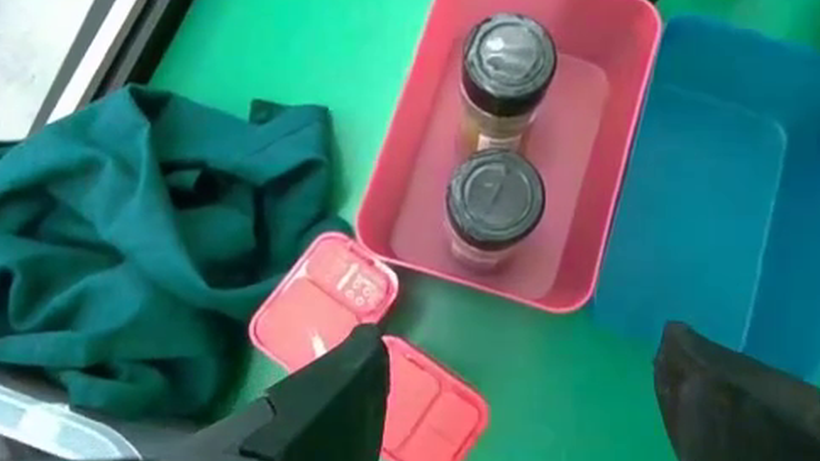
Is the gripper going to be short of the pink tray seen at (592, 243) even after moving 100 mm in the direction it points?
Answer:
Yes.
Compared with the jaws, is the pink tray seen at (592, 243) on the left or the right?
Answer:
Right.
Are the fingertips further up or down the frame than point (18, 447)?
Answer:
Up.
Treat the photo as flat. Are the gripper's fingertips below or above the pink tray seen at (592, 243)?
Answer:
Below.
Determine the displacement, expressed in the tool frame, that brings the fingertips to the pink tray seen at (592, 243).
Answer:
Right 57 mm, down 40 mm, forward 190 mm.
